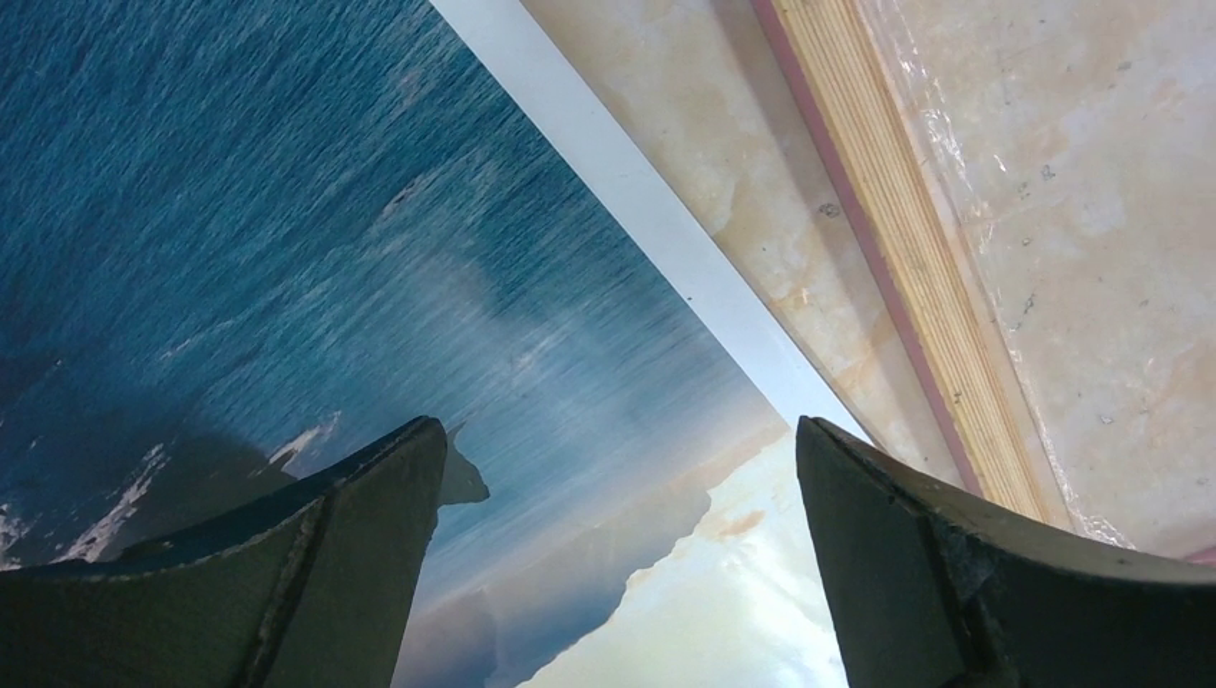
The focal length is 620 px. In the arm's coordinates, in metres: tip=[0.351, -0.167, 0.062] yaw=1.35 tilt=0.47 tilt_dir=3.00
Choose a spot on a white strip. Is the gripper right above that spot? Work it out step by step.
White strip: pixel (499, 32)
Spot straight below the gripper: (623, 354)
Offset right in the image ≈ -0.031 m
Offset up in the image ≈ 0.087 m
Image right, in the arm's axes = (cos(yaw), sin(yaw)) = (cos(1.35), sin(1.35)) = (0.219, 0.976)
Image up, in the arm's axes = (-sin(yaw), cos(yaw)) = (-0.976, 0.219)
Move = offset right · image right + offset up · image up = -0.031 · (0.219, 0.976) + 0.087 · (-0.976, 0.219) = (-0.092, -0.011) m
Target = tip + move = (0.351, -0.167) + (-0.092, -0.011) = (0.259, -0.178) m
Distance to move = √((-0.092)² + (-0.011)²) = 0.093 m
Lined up (within 0.02 m)? 0.093 ≥ 0.02, so no
